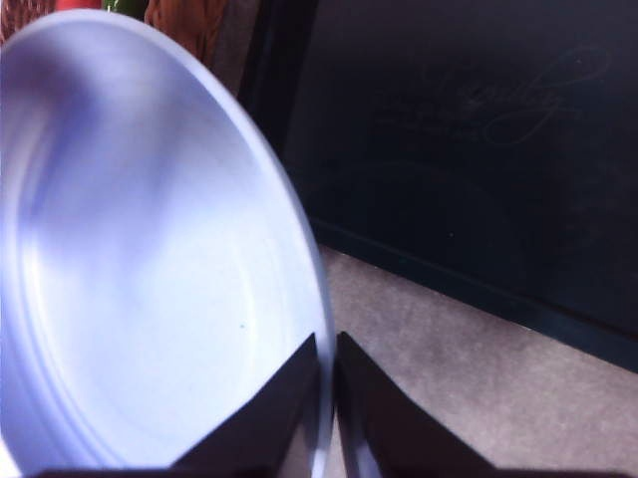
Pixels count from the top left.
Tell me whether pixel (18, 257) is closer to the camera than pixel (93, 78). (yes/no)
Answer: no
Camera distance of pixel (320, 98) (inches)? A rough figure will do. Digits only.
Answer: 9
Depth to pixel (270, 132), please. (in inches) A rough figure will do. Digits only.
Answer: 10
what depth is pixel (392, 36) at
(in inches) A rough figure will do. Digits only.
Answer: 8
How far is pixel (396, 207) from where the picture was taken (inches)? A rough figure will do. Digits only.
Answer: 8
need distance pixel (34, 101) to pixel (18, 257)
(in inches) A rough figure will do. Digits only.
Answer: 3
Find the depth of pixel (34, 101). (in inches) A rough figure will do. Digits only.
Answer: 7
